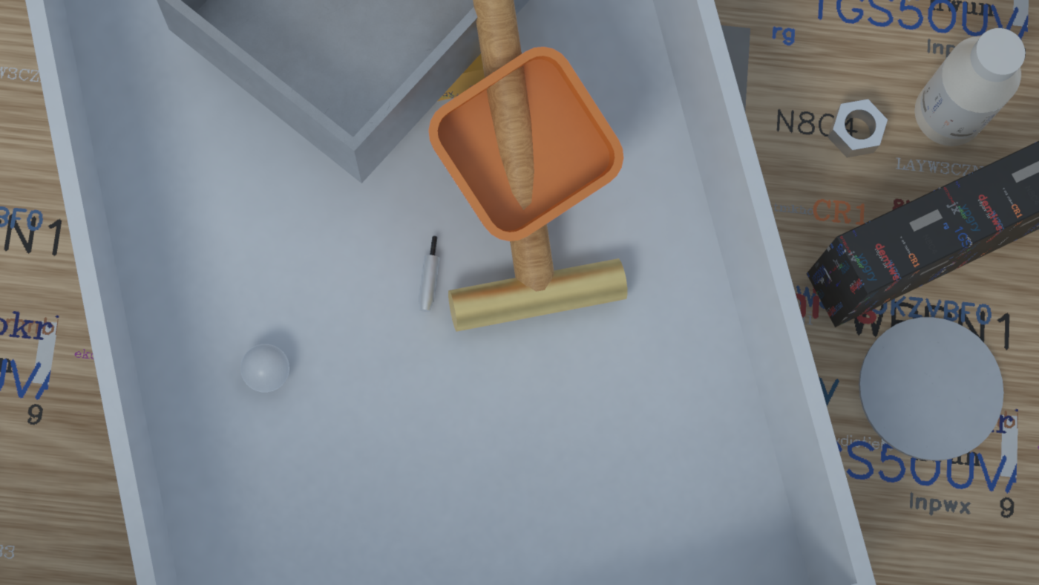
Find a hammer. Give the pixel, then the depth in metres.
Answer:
(517, 160), 1.164 metres

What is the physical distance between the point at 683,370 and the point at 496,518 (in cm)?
15.3

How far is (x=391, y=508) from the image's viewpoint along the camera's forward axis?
1175 millimetres

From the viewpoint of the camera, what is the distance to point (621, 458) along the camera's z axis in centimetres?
119.1

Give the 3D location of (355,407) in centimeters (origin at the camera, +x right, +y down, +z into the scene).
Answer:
(-10.3, 7.2, 118.9)

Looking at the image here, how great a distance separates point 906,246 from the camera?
114.0 centimetres

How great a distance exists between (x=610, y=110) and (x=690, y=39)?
0.088 metres

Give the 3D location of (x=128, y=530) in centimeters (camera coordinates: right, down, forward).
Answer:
(-21.6, 13.2, 104.8)

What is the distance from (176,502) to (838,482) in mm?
404

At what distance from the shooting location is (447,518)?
117.6cm

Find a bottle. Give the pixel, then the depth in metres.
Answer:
(971, 87), 1.170 metres

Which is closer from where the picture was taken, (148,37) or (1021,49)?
(1021,49)

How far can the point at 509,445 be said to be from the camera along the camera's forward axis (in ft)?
3.900

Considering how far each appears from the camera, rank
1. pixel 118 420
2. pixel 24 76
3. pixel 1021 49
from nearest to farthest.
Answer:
pixel 118 420 → pixel 1021 49 → pixel 24 76

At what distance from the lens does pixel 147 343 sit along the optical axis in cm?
119.2

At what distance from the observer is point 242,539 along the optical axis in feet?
3.826

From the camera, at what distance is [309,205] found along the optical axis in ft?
3.998

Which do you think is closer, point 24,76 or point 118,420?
point 118,420

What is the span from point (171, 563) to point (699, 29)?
1.492ft
